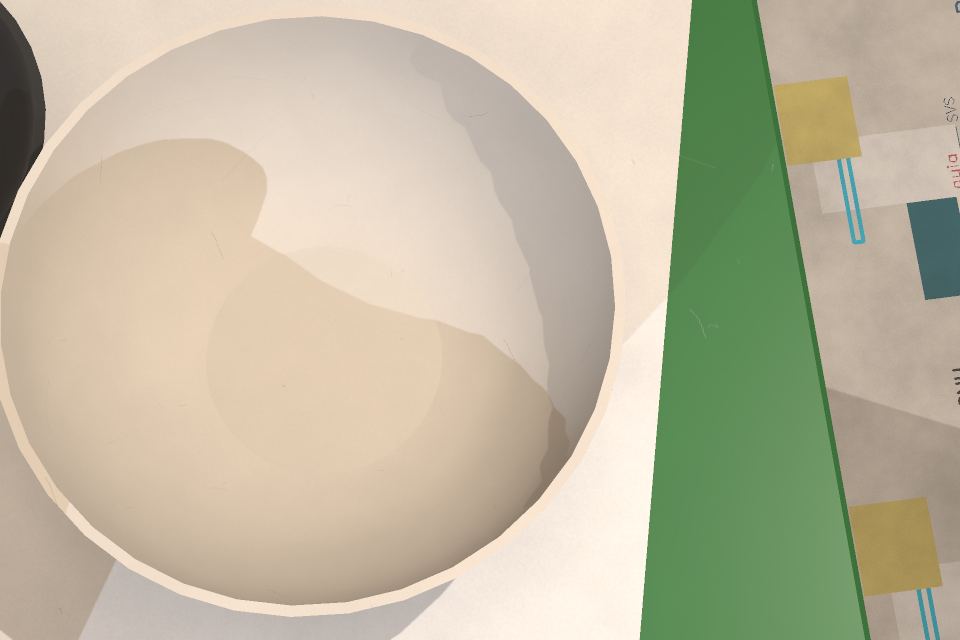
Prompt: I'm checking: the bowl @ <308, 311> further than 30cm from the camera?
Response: yep

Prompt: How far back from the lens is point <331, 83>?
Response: 68.8cm

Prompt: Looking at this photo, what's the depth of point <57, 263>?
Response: 67.0cm

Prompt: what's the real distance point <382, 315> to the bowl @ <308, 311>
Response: 2.2cm

